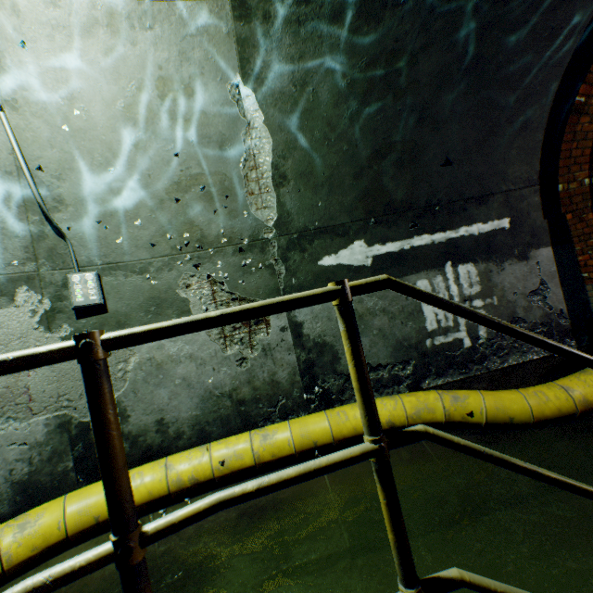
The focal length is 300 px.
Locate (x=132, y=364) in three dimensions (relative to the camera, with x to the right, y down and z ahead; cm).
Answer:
(-200, 83, 360)

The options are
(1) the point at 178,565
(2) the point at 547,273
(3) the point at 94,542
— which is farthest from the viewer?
(2) the point at 547,273

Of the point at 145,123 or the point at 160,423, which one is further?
the point at 160,423

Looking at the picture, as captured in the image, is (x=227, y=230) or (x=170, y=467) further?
(x=227, y=230)

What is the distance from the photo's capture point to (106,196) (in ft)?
11.0

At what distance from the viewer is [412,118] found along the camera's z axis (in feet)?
12.3

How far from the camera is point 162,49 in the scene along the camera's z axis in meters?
2.67

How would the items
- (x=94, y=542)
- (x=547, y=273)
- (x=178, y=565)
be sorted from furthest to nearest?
(x=547, y=273) → (x=94, y=542) → (x=178, y=565)

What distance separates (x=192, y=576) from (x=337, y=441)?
1.87 metres

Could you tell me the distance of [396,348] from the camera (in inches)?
166

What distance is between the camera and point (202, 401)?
3.81 metres

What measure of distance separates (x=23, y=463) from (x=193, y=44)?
4.41 metres

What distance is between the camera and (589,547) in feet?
7.20

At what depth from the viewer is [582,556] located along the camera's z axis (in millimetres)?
2141

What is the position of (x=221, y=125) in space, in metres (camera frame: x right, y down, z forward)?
(-0.83, -1.91, 3.31)

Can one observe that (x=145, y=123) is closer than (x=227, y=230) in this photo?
Yes

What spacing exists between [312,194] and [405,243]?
1.52 metres

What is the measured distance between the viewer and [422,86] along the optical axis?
3.51 meters

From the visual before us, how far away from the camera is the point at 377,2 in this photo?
9.02 feet

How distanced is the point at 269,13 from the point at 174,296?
10.1ft

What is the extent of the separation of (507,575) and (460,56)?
4898 mm

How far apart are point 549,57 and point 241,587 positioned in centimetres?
644

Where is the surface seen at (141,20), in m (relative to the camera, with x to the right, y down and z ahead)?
(-1.28, -2.28, 2.45)
